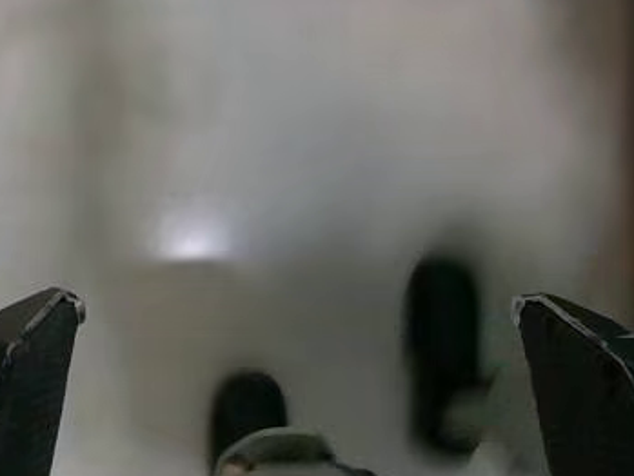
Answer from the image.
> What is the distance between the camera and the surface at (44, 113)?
Approx. 0.60 metres
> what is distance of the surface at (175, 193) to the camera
Approx. 0.63 metres
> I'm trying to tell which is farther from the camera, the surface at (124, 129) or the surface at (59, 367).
The surface at (124, 129)
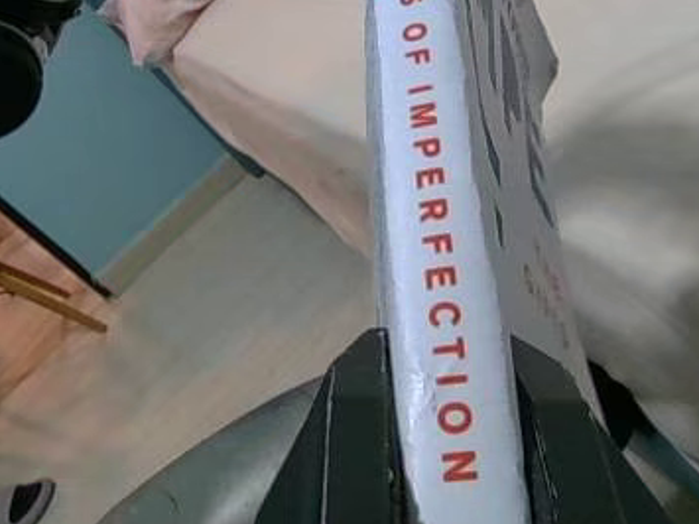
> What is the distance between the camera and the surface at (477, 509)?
Approx. 0.07 metres
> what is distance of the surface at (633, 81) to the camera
Approx. 0.48 metres
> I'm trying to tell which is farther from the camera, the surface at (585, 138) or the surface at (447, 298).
The surface at (585, 138)
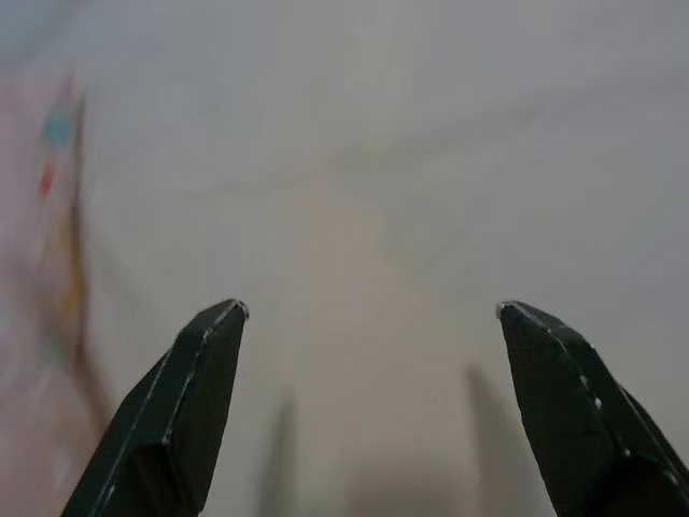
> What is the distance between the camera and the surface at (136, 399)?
Approx. 0.07 metres
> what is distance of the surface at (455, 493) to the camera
Approx. 0.12 metres
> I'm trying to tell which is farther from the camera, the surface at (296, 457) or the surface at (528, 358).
The surface at (296, 457)
